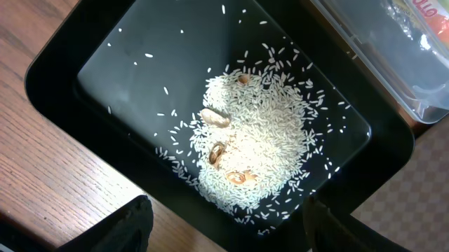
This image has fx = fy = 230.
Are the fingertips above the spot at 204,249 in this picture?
Yes.

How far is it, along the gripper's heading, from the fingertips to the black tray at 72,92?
12.1 centimeters.

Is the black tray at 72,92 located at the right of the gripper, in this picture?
No.

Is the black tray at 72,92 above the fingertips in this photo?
Yes.

